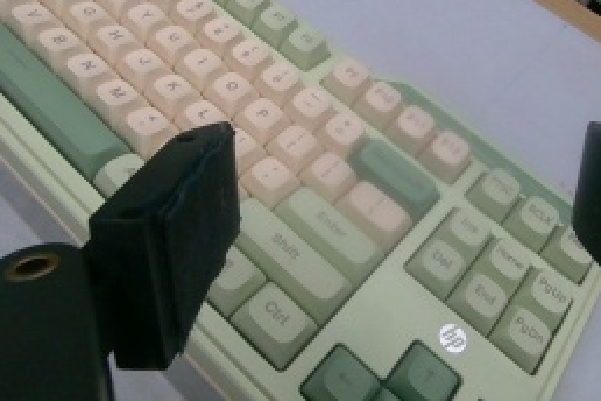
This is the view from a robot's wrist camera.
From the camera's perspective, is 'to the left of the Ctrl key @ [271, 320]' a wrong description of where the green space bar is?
no
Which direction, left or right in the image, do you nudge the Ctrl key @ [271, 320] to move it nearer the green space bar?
left
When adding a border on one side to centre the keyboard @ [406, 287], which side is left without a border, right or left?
left
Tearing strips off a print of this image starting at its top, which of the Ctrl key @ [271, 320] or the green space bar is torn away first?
the green space bar
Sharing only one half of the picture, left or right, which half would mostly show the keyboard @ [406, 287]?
right
